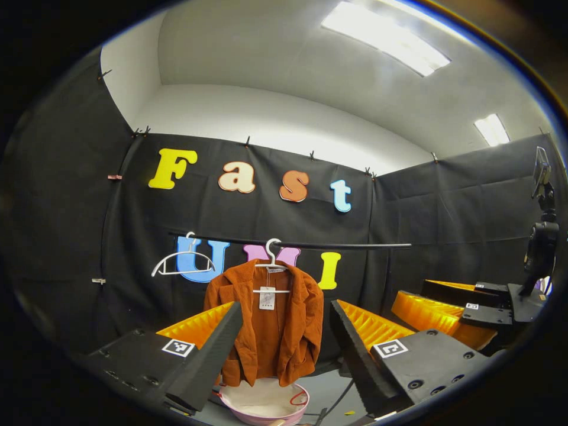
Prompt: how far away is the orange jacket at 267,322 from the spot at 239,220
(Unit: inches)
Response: 28.9 in

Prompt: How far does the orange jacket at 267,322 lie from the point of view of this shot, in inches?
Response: 21.5 in

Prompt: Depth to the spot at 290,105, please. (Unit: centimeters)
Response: 199.8 cm

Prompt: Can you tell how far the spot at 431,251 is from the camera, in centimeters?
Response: 88.3 cm

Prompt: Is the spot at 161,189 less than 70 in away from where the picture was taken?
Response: yep

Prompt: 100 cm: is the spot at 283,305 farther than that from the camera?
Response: nope

